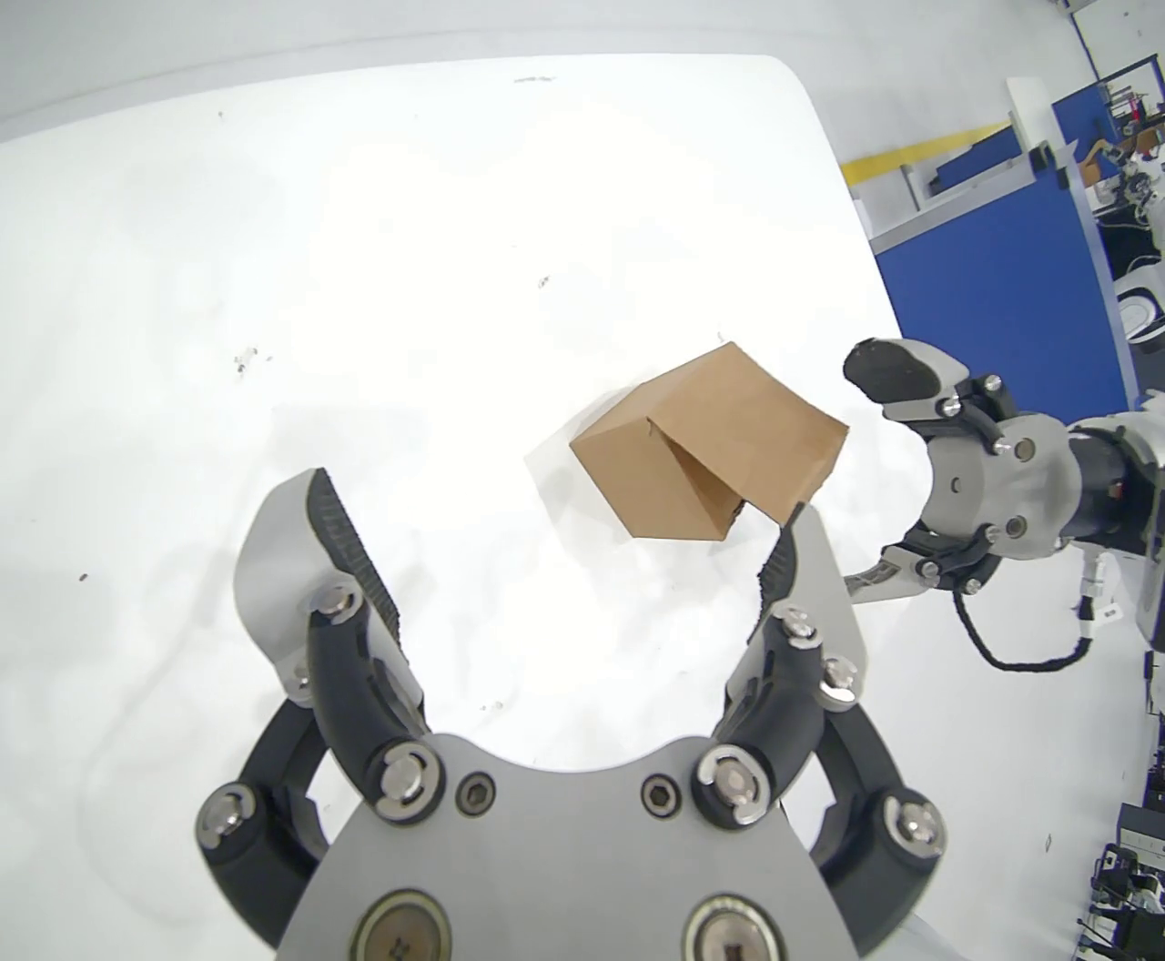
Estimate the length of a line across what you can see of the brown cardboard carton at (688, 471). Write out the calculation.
Physical size ≈ 12.6 cm
Edge pixels: (624, 525), (789, 390)
Apparent size = √((789 - 624)² + (525 - 390)²) = 213 px
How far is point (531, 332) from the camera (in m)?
0.27
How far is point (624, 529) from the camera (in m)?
0.30
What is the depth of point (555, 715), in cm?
26.5
